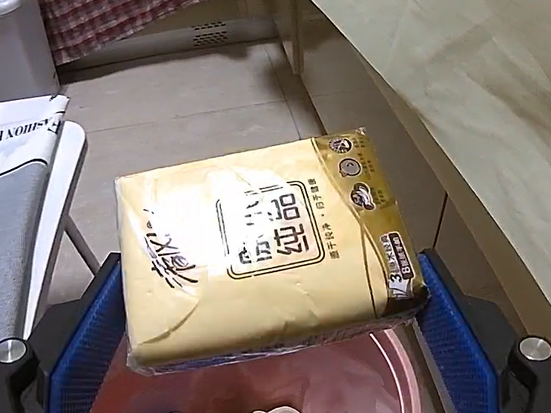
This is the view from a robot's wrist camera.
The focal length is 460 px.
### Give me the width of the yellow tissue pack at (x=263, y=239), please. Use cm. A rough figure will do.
Side to side, the width of the yellow tissue pack at (x=263, y=239) is about 7 centimetres.

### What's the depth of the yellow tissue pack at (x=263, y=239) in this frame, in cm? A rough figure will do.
From where the picture was taken, the yellow tissue pack at (x=263, y=239) is about 11 centimetres away.

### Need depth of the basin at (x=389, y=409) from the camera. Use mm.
The distance between the lens and the basin at (x=389, y=409) is 267 millimetres.

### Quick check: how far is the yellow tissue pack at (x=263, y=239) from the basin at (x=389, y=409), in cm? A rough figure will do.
The segment joining the yellow tissue pack at (x=263, y=239) and the basin at (x=389, y=409) has a length of 24 centimetres.

